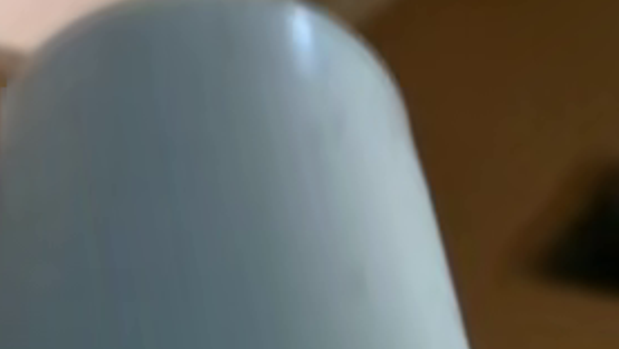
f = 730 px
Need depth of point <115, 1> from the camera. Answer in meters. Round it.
0.76 meters

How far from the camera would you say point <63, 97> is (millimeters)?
89 millimeters

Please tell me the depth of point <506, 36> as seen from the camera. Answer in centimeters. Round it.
102 centimeters

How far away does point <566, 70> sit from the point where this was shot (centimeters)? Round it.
98 centimeters

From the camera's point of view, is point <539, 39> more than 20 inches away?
Yes

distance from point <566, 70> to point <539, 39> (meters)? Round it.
0.05 meters

